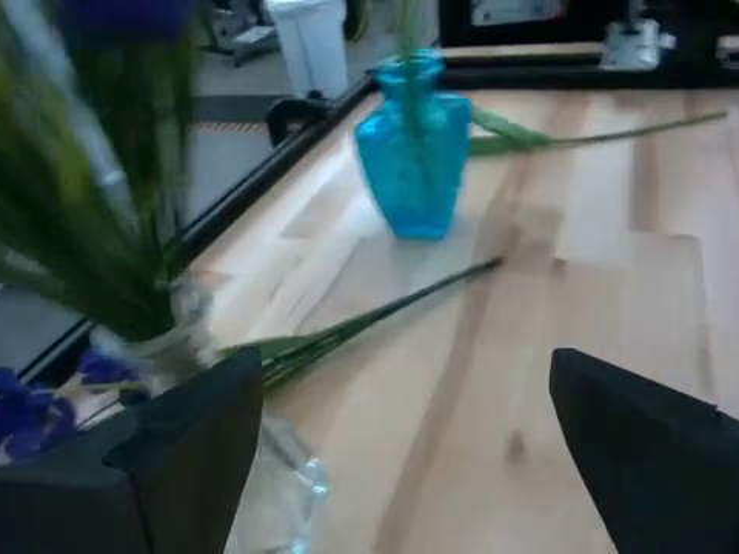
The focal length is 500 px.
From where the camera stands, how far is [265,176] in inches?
19.07

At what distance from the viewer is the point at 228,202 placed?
1.463ft

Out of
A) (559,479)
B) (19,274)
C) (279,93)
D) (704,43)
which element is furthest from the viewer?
(279,93)

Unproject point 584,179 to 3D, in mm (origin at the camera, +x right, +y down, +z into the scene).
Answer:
(177, -81, 413)

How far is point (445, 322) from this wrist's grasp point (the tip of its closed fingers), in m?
0.201

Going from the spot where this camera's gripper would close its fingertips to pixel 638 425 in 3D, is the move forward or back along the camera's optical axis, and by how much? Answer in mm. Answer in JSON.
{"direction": "back", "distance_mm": 32}

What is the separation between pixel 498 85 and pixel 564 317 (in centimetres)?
39.7

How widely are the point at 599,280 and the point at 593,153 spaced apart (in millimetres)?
181

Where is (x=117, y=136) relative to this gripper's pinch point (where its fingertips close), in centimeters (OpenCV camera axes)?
(-6.9, -5.4, 0.8)

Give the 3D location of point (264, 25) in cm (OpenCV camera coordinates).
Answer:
(-93.7, -223.2, 441.3)

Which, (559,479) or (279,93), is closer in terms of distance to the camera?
(559,479)

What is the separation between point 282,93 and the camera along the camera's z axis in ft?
10.892

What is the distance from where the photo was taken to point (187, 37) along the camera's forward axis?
0.387ft

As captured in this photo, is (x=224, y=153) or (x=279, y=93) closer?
(x=224, y=153)

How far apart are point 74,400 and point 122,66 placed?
25.1 centimetres

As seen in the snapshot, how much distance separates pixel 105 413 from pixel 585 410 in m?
0.273

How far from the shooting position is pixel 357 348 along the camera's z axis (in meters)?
0.299

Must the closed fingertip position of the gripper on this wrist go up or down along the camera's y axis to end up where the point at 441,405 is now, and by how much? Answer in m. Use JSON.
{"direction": "down", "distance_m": 0.047}

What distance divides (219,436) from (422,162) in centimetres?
28.2

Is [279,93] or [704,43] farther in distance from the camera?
[279,93]

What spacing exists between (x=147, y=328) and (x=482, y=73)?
1.864 ft

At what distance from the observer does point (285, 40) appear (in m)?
3.036

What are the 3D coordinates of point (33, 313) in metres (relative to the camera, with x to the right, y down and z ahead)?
(-1.235, 0.133, 1.801)

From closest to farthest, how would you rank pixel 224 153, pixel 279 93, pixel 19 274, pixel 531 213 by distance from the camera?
pixel 19 274 < pixel 531 213 < pixel 224 153 < pixel 279 93

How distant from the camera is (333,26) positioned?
2.953 metres

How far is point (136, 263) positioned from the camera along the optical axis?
0.429ft

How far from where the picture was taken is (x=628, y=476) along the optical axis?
0.264ft
